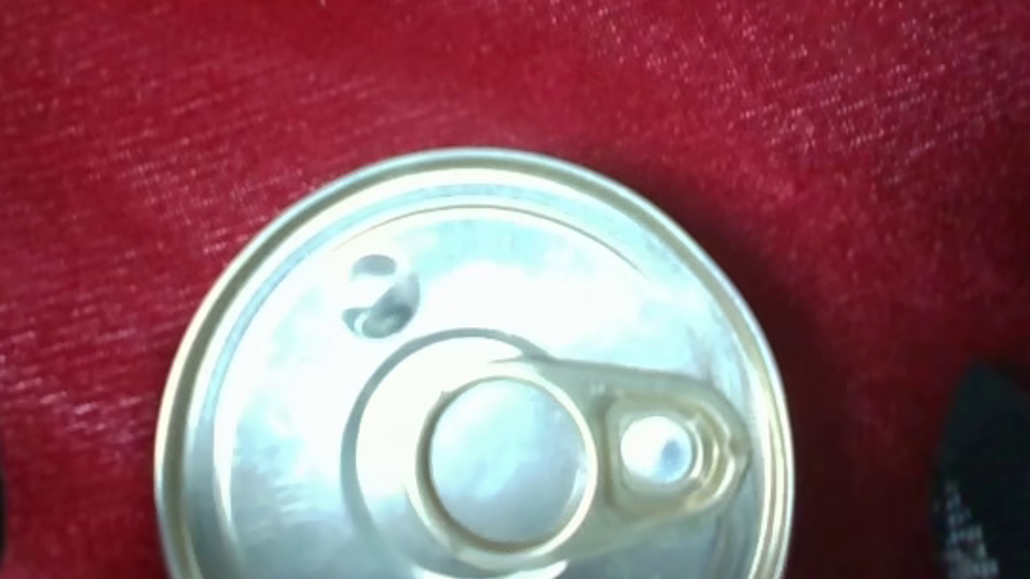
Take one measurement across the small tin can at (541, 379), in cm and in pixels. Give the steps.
Physical span ≈ 6.5 cm
Edges: (169, 379), (779, 379)
Span in pixels = 779 − 169 = 610 px
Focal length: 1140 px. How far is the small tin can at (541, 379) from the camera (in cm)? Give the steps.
Depth = focal length × physical span / span in pixels = 1140 × 6.5 / 610 = 12.1 cm
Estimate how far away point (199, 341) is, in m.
0.12
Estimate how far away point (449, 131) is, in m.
0.16
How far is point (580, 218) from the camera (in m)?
0.12
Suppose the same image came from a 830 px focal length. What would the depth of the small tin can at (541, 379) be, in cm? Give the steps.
Depth = focal length × physical span / span in pixels = 830 × 6.5 / 610 = 8.8 cm
